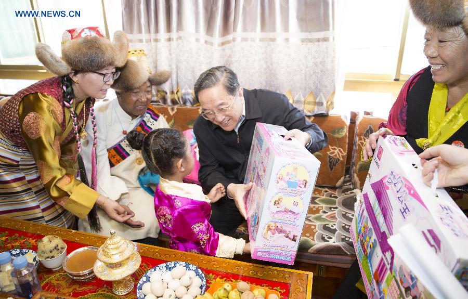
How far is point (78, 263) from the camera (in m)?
1.284
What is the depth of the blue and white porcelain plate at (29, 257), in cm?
134.2
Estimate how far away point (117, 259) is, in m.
1.110
